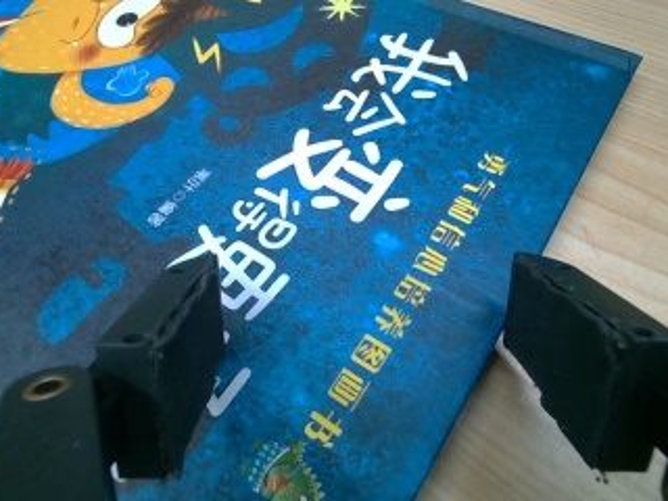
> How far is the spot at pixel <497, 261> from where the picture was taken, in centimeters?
10.2 cm
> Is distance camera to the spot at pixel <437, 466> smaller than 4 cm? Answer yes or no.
no
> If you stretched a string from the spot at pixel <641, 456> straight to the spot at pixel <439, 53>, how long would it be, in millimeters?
133 mm
